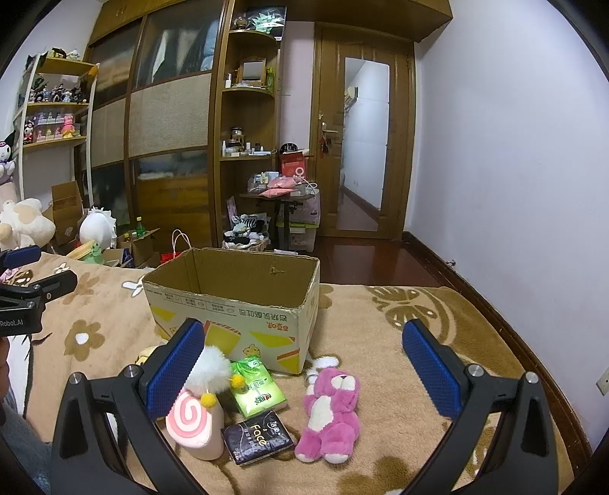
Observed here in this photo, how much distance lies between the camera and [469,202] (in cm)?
118.3

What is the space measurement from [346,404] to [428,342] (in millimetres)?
155

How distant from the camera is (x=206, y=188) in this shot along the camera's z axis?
137.0 cm

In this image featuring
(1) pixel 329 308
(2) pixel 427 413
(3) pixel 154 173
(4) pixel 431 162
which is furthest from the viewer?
(4) pixel 431 162

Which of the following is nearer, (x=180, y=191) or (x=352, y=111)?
(x=180, y=191)

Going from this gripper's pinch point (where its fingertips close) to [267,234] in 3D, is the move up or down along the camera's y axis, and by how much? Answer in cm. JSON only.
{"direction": "up", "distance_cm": 16.0}

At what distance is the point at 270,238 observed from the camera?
65.11 inches

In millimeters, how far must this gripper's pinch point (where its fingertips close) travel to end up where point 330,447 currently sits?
138

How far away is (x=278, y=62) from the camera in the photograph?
1189mm

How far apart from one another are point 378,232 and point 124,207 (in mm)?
2194

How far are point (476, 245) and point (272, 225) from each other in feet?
4.51

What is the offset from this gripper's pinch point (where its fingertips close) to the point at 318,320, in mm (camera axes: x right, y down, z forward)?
(24, 79, 265)

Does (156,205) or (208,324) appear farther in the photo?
(156,205)

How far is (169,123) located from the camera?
3.679ft

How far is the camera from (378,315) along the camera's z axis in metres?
0.40

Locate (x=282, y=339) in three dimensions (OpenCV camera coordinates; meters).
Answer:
(-0.025, 0.102, 0.261)

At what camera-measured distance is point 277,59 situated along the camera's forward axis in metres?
1.18

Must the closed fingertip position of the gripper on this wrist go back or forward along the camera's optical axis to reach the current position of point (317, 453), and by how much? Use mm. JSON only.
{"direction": "forward", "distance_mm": 34}

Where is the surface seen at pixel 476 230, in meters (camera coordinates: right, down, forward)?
(1.034, -0.134, 1.126)

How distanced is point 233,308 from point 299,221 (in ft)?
4.50

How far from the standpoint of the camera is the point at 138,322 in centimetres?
34.4

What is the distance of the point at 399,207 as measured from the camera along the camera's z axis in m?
1.99

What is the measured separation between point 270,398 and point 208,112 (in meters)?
1.43

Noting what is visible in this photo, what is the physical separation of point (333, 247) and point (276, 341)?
5.555ft

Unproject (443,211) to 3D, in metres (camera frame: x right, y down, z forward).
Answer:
(1.021, -0.299, 1.480)

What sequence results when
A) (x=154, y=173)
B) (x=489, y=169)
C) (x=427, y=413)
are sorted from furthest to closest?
(x=154, y=173)
(x=489, y=169)
(x=427, y=413)

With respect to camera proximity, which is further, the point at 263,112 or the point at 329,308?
the point at 263,112
